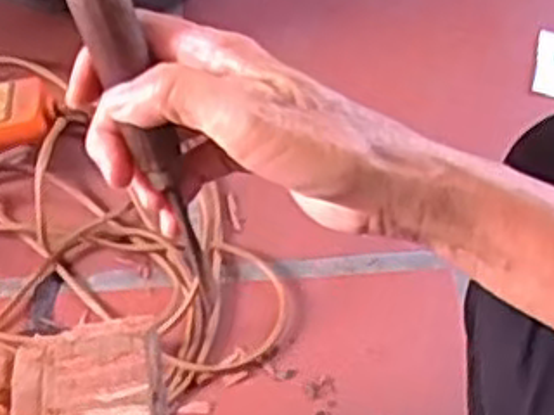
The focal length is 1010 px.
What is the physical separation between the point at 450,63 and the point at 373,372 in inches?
14.50

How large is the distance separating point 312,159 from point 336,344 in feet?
1.518

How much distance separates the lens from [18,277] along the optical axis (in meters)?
0.838

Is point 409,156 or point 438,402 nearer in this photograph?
point 409,156

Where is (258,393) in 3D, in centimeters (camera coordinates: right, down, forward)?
(-1.4, 14.5, 78.7)

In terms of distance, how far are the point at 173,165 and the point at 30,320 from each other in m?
0.449

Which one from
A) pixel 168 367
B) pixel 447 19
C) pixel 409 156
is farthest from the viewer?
pixel 447 19

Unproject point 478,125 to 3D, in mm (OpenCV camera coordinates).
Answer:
(198, -80, 989)

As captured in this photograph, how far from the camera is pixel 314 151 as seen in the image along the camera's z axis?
1.197 ft

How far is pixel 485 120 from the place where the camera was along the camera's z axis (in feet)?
3.250

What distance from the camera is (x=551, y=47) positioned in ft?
3.365

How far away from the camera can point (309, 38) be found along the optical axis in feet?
3.354

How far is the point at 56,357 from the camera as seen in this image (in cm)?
48.4

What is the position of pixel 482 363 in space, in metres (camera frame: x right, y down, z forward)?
(0.099, 0.076, 0.485)

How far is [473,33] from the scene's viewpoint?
1042 mm

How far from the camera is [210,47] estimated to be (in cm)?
38.6

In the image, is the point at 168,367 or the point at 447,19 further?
the point at 447,19

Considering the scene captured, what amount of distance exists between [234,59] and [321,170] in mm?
53

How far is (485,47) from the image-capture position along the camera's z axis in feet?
3.398

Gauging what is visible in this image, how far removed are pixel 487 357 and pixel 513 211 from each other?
11.6 cm

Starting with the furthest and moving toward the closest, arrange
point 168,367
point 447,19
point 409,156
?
point 447,19, point 168,367, point 409,156

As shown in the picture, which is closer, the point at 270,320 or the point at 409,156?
the point at 409,156

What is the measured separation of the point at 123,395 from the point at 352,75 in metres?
0.591
